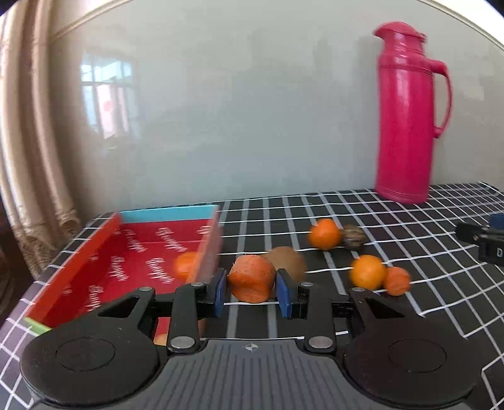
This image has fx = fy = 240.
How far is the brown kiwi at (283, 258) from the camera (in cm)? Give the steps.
Real size ≈ 4.4 cm
Edges: (271, 249), (305, 273)
Size in pixels = √((305 − 271)² + (273 − 249)²) = 42 px
Depth = focal length × real size / size in pixels = 240 × 4.4 / 42 = 25.1 cm
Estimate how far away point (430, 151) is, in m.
0.375
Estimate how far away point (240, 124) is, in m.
0.475
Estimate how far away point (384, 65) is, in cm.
34.2
